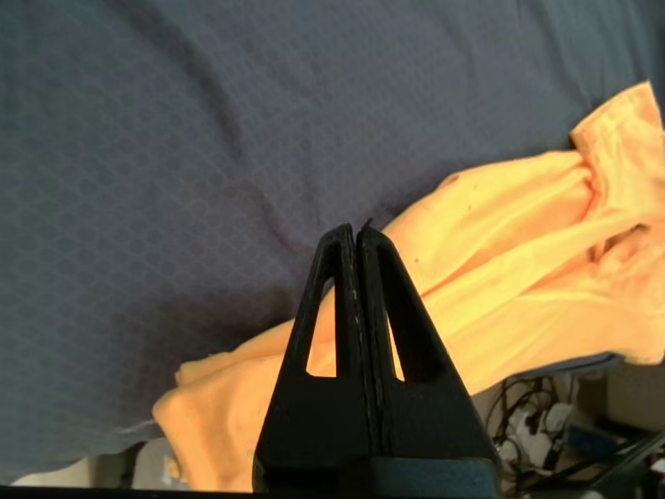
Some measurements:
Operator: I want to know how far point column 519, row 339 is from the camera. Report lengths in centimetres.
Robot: Close to 34.3cm.
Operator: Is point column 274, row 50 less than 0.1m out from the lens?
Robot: Nope.
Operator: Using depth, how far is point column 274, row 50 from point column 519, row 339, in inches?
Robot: Approximately 10.5in.
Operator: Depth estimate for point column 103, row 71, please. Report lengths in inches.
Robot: Roughly 6.6in.
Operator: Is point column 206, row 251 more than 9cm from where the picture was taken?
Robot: Yep.
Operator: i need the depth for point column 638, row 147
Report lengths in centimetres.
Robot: Roughly 40.2cm.
